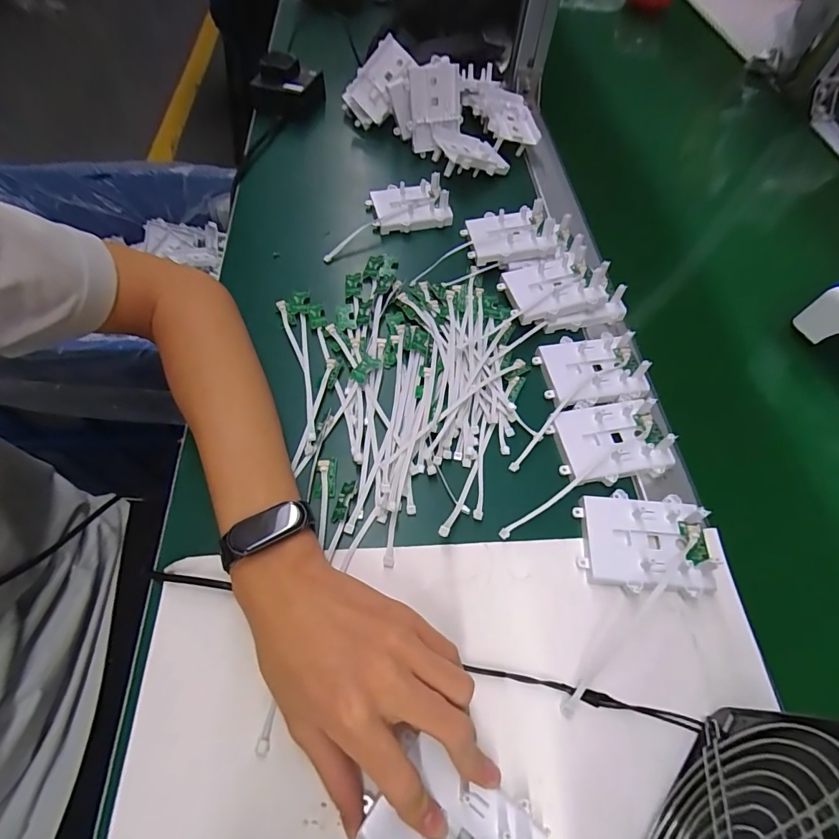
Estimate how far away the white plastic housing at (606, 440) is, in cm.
33.7
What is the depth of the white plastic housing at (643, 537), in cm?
30.3
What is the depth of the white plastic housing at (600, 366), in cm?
36.8
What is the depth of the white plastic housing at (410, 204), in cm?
47.9
